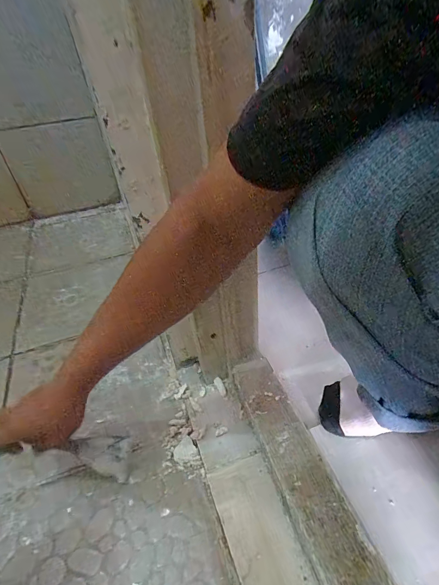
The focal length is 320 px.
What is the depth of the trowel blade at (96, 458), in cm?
47.0
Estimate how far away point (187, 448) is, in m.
0.485
